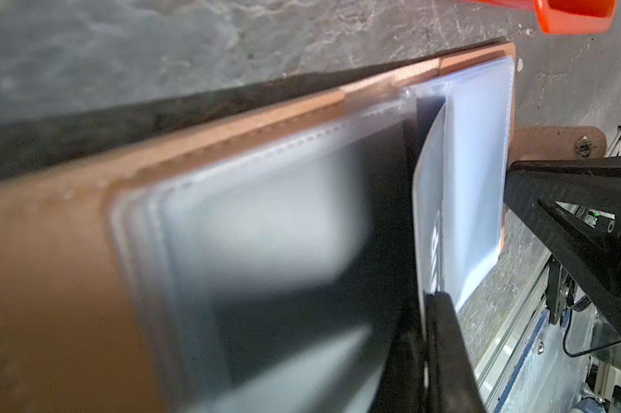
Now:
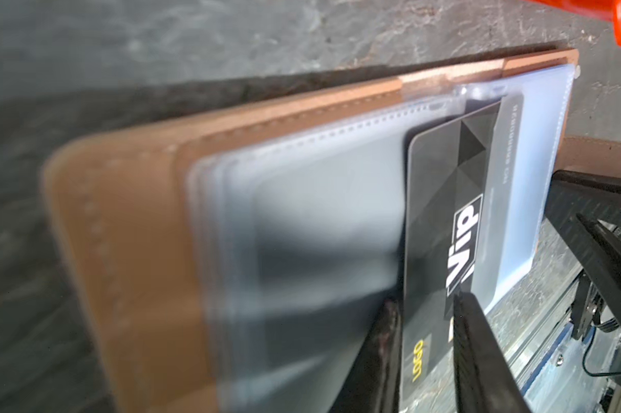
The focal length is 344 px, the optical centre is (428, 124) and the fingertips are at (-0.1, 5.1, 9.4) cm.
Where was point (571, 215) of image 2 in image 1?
[532, 202]
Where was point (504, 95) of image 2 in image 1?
[445, 94]
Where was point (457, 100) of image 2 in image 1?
[407, 104]
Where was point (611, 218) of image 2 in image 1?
[568, 198]
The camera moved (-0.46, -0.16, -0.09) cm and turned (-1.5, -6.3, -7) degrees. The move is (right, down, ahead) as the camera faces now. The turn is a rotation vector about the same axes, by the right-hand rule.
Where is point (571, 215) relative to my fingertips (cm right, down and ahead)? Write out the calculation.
Match in image 1: (532, 202)
Lens distortion: small
With the camera's turn undone = (532, 202) rotated by (1.5, 6.3, 7) degrees = (564, 210)
Disparity in x = 564 - 571 = -7 px, too small to triangulate
Estimated depth ≈ 15.5 cm
Right of the camera ≈ 6.5 cm
Down from the camera ≈ 3.8 cm
Offset = (right, down, depth) - fingertips = (6.5, 3.8, 15.5) - (-0.1, 5.1, 9.4) = (6.6, -1.3, 6.1) cm
Between the fingers? no
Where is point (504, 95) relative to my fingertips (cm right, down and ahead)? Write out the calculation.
Match in image 1: (445, 94)
Lens distortion: small, but non-square pixels can throw off triangulation
Estimated depth ≈ 10.8 cm
Right of the camera = (x - centre x) × depth / focal length = (504 - 428) × 10.8 / 344 = 2.4 cm
Down from the camera = (y - centre y) × depth / focal length = (95 - 124) × 10.8 / 344 = -0.9 cm
Offset = (right, down, depth) - fingertips = (2.4, -0.9, 10.8) - (-0.1, 5.1, 9.4) = (2.5, -6.0, 1.4) cm
Between the fingers? no
